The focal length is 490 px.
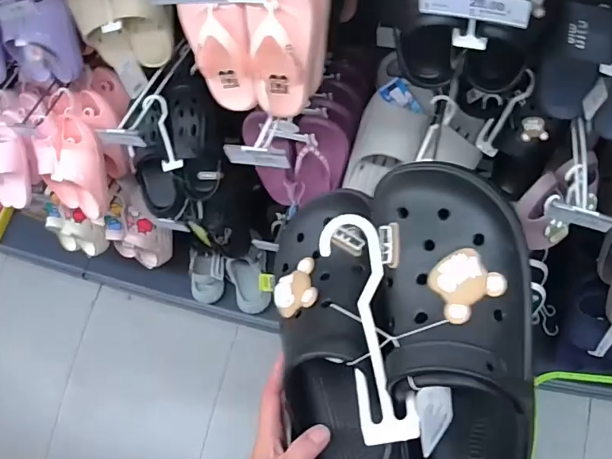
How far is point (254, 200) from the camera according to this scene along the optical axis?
4.480ft

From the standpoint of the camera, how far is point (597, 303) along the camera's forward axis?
96.1cm

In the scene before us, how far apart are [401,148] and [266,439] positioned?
1.925 feet

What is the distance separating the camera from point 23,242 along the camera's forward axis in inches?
72.86

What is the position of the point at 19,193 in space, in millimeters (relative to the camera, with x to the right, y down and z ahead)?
(-742, -103, 1093)

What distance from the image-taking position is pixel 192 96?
3.126ft

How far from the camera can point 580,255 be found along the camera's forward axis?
0.973 m

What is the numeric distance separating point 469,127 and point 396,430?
2.217 feet

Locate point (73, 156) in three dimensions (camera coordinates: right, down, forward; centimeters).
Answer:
(-52.5, -16.8, 99.5)

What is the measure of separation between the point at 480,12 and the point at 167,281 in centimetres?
138.2

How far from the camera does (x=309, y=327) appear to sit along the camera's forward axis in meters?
0.372

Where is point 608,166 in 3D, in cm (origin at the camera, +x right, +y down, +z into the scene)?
(60.9, -13.8, 84.6)

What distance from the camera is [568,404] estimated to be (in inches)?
54.17

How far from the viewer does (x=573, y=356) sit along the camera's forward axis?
113.8cm

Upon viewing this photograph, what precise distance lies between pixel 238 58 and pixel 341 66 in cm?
35.1

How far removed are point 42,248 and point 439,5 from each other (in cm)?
188.0

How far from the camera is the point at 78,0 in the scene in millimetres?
765
